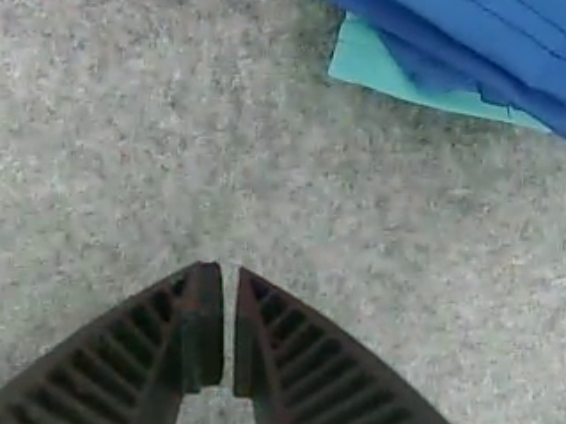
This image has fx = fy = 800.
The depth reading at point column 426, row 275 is 27.6 cm.
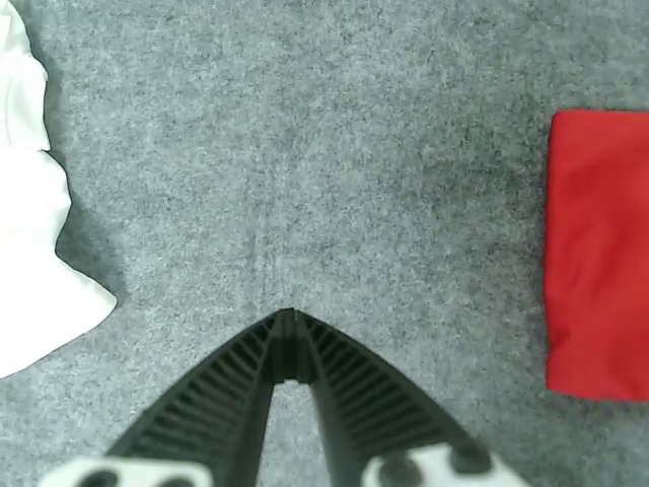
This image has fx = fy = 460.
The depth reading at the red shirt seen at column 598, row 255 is 24.3 cm.
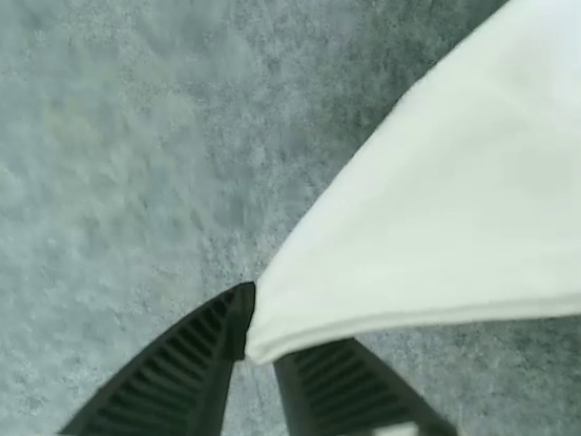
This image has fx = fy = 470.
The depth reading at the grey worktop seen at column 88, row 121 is 21.7 cm.
